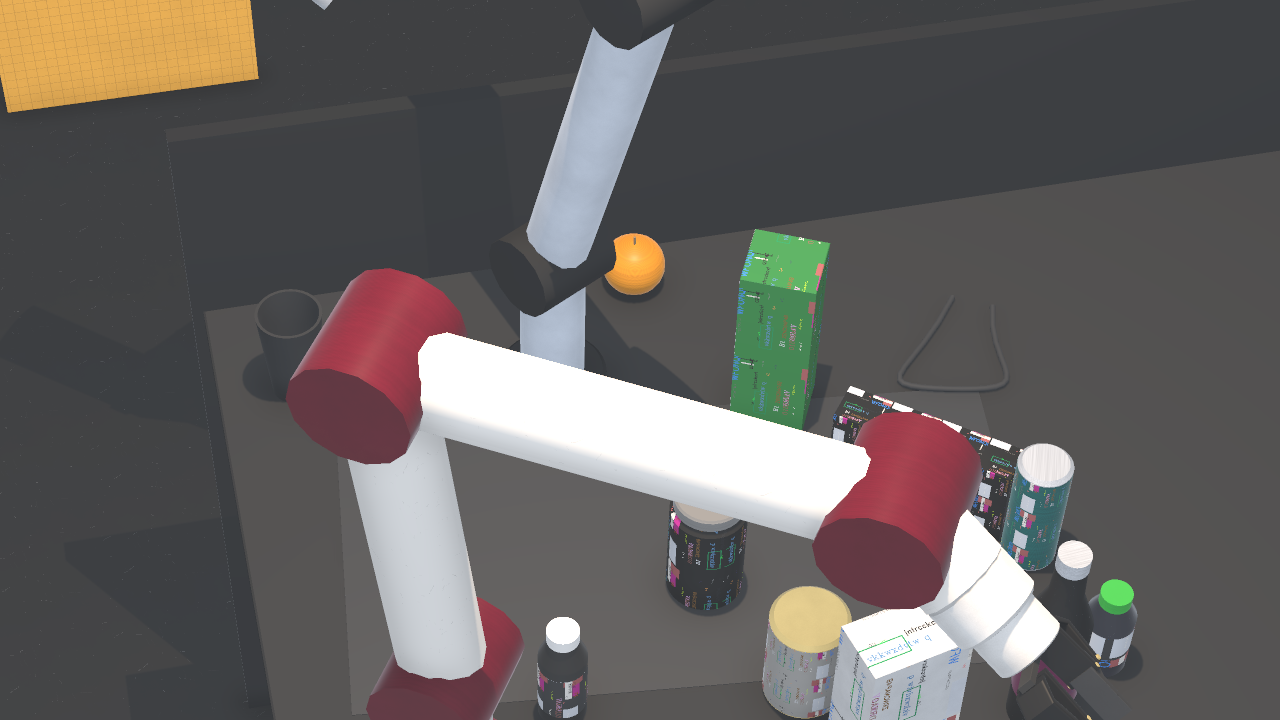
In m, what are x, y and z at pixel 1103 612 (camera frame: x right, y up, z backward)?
(0.421, -0.230, -2.431)

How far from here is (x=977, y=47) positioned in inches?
113.75

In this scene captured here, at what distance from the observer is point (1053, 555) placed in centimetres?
256.3

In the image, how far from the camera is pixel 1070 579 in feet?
7.513

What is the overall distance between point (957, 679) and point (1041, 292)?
24.01 inches

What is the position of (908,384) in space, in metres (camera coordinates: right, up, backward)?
(0.273, -0.025, -2.715)

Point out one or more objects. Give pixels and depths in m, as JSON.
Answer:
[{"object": "bottle", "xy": [1113, 625], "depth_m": 2.431}]

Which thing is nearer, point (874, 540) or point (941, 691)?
point (874, 540)

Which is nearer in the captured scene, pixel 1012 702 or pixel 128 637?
pixel 1012 702

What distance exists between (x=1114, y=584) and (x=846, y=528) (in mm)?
585

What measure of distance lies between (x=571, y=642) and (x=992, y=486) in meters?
0.455

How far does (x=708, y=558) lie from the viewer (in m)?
2.458

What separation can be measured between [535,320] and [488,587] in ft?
0.860

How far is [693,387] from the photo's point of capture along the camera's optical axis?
2.713m

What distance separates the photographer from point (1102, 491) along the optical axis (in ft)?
8.646

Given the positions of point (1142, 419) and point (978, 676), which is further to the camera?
point (1142, 419)

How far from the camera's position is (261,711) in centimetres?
346.4

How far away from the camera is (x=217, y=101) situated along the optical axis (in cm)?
423.9
